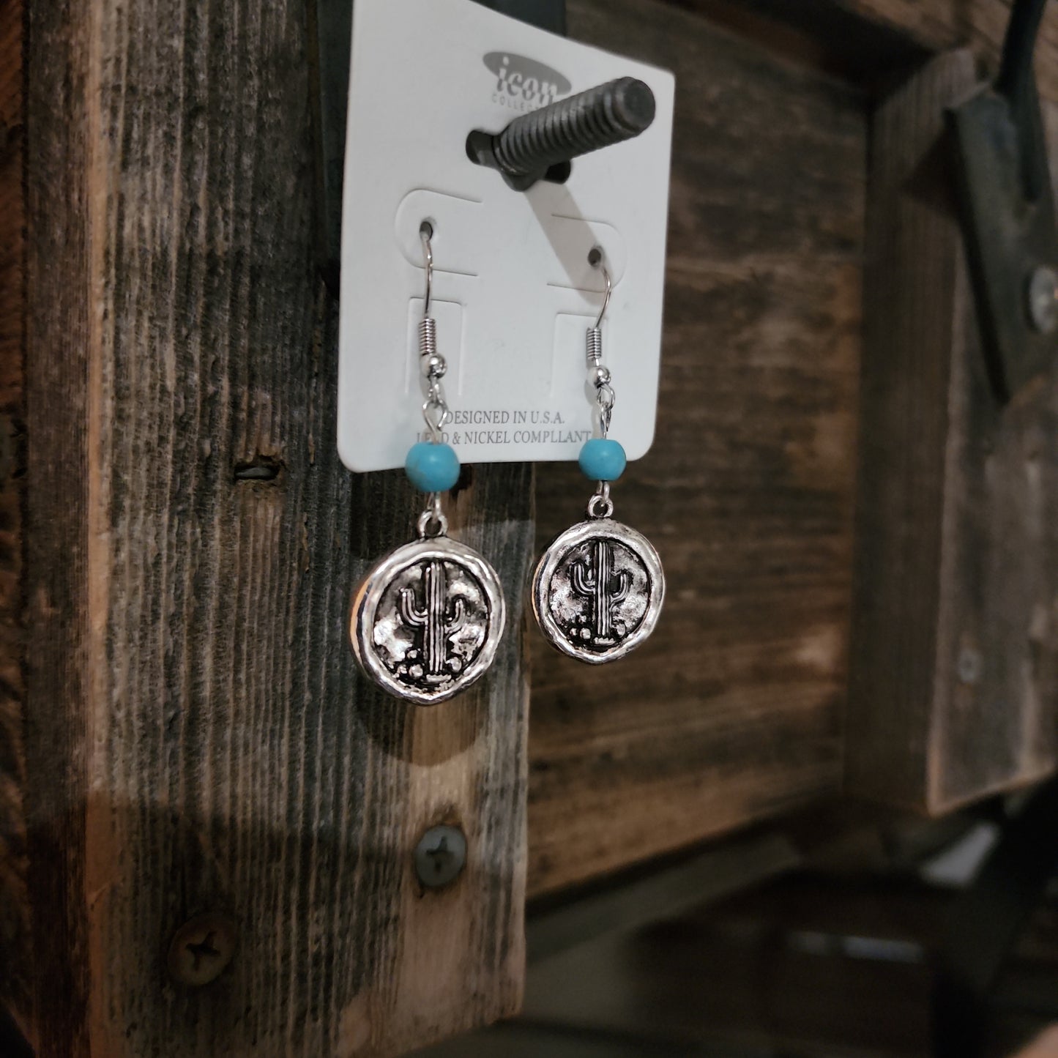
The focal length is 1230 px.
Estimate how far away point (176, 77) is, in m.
0.145
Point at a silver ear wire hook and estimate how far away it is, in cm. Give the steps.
Location: (430, 351)
Opposite edges: (425, 220), (436, 442)
Size in pixels = √((436 - 425)² + (442 - 220)²) = 222 px
Physical size ≈ 2.8 cm
Distance = focal length · physical size / size in pixels = 1230 · 2.8 / 222 = 15.5 cm
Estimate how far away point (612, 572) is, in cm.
17.4
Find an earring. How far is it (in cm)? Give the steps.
Location: (430, 573)
Opposite edges: (427, 705), (430, 231)
Size in pixels = √((430 - 427)² + (705 - 231)²) = 474 px
Physical size ≈ 6.1 cm
Distance = focal length · physical size / size in pixels = 1230 · 6.1 / 474 = 15.8 cm
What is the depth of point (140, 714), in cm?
14.8
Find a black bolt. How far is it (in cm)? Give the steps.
Location: (572, 128)
Opposite edges: (496, 162), (653, 94)
Size in pixels = √((653 - 496)² + (162 - 94)²) = 171 px
Physical size ≈ 2.1 cm
Distance = focal length · physical size / size in pixels = 1230 · 2.1 / 171 = 15.1 cm
